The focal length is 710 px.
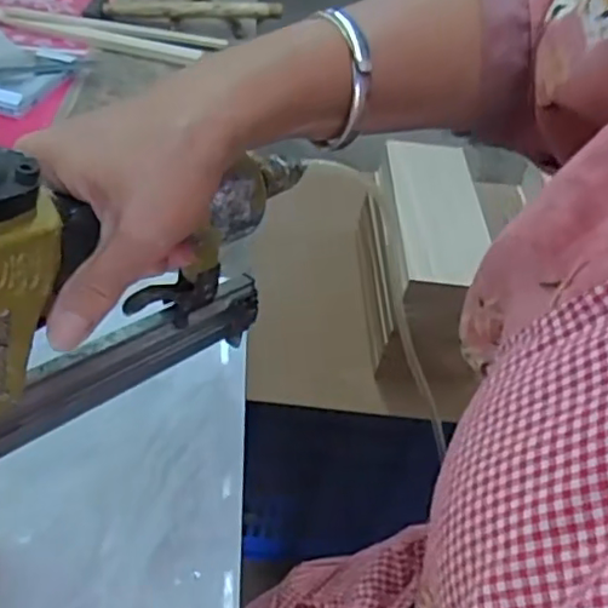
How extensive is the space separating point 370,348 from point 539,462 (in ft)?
2.22

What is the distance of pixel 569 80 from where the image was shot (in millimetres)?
301

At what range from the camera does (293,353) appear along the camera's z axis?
0.87m

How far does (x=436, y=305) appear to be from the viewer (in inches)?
30.92

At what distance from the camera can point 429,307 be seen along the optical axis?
786 millimetres

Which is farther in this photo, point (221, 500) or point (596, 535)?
point (221, 500)

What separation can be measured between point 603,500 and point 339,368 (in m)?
0.69

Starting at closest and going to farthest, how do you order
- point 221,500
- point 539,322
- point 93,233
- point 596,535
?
point 596,535
point 539,322
point 93,233
point 221,500

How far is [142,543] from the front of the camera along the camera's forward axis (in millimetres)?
381

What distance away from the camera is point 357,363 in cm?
87.5

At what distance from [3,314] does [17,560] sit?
0.19 metres

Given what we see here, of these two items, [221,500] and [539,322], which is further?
[221,500]

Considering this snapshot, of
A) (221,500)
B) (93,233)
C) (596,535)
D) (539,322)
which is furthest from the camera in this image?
(221,500)

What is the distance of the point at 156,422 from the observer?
1.442ft

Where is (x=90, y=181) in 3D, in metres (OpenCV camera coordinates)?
(-0.086, -0.049, 0.274)

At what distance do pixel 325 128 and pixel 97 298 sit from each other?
13.4 cm

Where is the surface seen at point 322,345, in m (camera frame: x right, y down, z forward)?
(0.019, 0.051, 0.879)

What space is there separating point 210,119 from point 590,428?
171 mm

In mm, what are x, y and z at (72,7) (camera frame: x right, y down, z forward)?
(-309, -395, 904)

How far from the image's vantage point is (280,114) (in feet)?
1.00

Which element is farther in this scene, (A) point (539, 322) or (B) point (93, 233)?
(B) point (93, 233)

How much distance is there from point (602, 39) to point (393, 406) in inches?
23.12

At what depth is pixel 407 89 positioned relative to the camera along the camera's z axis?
1.084 ft
